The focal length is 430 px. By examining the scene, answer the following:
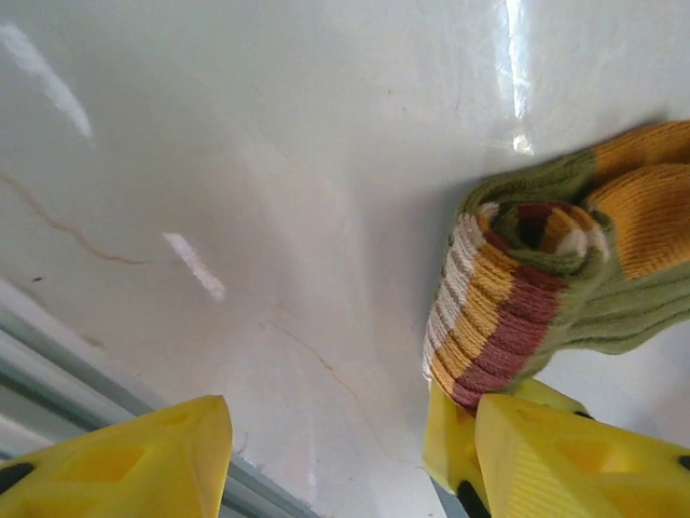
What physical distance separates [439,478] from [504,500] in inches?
2.67

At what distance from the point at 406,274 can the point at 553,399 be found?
6.5cm

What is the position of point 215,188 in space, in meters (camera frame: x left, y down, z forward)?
(0.031, -0.017, 0.101)

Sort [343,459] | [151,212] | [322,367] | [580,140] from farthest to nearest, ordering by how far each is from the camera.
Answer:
[343,459] > [322,367] > [580,140] > [151,212]

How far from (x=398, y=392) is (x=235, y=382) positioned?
7.0 centimetres

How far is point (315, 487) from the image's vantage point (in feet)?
0.71

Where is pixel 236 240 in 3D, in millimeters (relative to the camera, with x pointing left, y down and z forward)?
(29, -5, 112)

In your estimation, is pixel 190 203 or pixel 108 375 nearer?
pixel 190 203

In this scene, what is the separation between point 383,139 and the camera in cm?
10.5

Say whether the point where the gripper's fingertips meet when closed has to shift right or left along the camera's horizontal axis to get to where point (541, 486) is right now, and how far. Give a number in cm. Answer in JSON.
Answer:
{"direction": "right", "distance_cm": 2.8}

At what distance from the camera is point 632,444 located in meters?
0.07

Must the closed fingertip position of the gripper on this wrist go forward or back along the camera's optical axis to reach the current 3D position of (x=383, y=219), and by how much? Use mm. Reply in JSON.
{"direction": "forward", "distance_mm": 27}

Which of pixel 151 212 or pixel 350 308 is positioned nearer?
pixel 151 212

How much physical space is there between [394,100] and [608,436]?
0.262ft

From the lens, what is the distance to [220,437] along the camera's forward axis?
0.09 meters

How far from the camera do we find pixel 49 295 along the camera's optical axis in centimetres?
10.7

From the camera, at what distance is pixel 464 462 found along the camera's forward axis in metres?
0.13

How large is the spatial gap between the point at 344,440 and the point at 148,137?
15.7 centimetres

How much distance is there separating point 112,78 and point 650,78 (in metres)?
0.13

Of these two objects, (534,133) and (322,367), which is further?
(322,367)

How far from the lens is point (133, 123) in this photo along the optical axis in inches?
3.44

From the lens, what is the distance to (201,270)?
11.5cm

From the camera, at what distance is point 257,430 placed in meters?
0.17

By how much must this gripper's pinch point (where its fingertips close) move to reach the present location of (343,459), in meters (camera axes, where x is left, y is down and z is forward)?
(0.003, 0.063, 0.112)

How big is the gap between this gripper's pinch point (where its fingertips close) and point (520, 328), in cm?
4.8

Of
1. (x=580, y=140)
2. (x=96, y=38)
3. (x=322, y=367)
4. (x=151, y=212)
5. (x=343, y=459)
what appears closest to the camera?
(x=96, y=38)

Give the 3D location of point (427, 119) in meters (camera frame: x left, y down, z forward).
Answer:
(-0.020, -0.034, 0.105)
